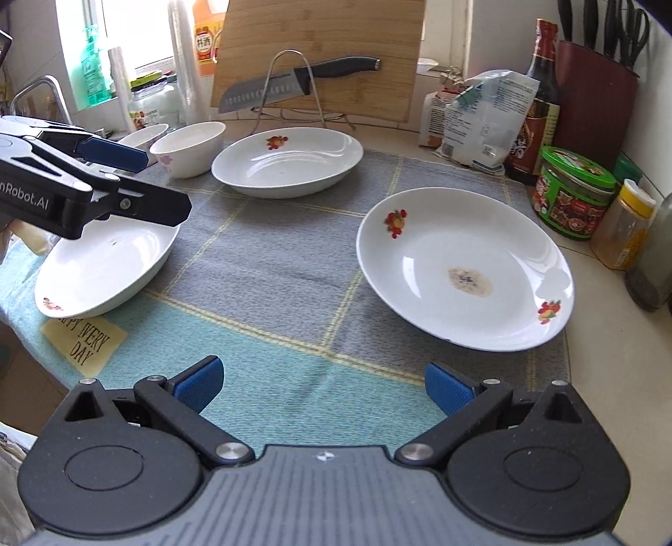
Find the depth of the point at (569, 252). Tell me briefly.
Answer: About 26.8 centimetres.
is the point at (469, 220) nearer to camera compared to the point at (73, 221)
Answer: no
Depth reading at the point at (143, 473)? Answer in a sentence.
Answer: The point at (143, 473) sits about 4.3 centimetres away.
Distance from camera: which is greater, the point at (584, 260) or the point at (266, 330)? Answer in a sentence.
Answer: The point at (584, 260) is deeper.
